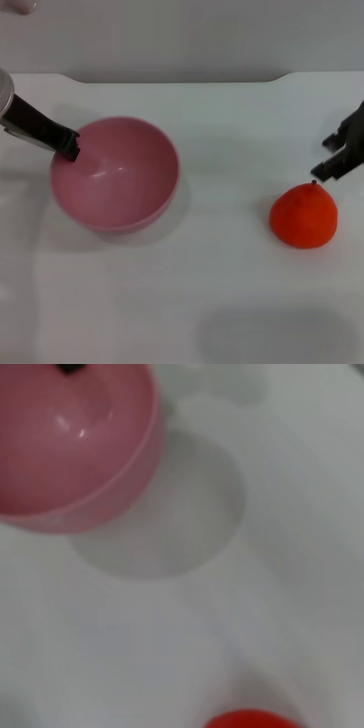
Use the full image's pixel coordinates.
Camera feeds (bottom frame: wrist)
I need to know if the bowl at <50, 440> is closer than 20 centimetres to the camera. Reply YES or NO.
NO
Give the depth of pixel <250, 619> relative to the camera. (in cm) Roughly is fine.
35
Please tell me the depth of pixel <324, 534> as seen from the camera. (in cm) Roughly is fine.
36
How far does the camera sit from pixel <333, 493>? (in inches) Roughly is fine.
15
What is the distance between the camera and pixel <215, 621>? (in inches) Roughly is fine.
14
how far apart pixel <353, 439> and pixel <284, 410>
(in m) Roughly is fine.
0.07
